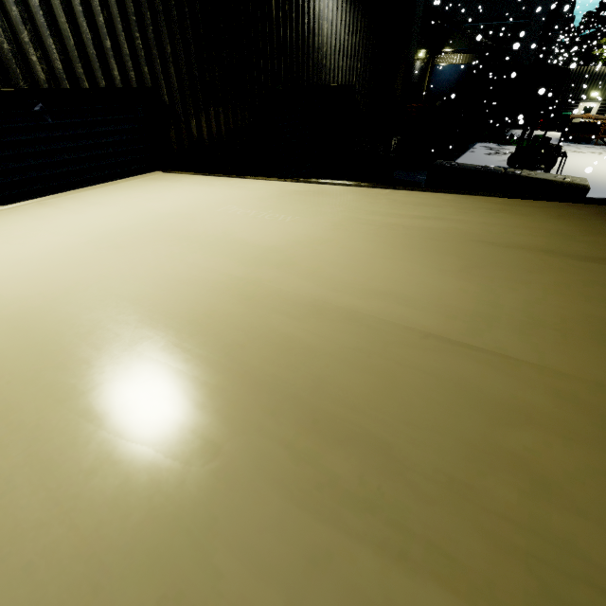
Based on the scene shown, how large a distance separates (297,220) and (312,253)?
483 millimetres

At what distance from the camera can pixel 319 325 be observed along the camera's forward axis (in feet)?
3.02

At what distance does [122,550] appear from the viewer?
476 mm

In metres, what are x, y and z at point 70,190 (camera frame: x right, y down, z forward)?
(-2.44, -1.18, 3.18)

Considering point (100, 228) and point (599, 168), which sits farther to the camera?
point (599, 168)

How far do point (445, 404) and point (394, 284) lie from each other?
0.52 m

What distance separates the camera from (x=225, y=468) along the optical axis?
57 cm

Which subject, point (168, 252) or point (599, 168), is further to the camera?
point (599, 168)

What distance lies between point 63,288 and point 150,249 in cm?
42

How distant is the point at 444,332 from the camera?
2.79 ft

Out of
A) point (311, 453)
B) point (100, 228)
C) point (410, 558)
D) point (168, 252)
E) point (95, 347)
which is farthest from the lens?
point (100, 228)

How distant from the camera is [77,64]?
273 centimetres

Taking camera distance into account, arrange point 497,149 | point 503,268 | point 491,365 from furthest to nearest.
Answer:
point 497,149, point 503,268, point 491,365

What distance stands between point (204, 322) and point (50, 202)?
2693mm

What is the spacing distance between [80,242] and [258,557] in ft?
6.10

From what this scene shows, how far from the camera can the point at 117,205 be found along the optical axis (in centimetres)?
236

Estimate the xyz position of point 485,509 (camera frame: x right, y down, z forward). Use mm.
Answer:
(293, 333, 487)

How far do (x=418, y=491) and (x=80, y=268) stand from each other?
1588mm

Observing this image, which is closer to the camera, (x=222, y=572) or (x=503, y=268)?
(x=222, y=572)

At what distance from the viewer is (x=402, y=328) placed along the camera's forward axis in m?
0.88

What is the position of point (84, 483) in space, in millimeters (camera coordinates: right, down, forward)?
(-410, 339, 569)

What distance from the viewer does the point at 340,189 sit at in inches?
90.0

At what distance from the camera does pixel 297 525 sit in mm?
487
